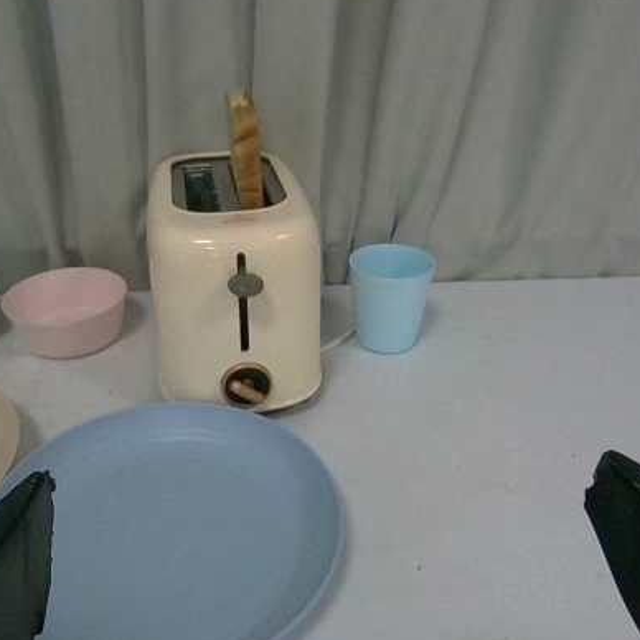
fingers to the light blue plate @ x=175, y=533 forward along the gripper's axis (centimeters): 22.8
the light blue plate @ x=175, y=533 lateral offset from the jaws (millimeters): left by 52
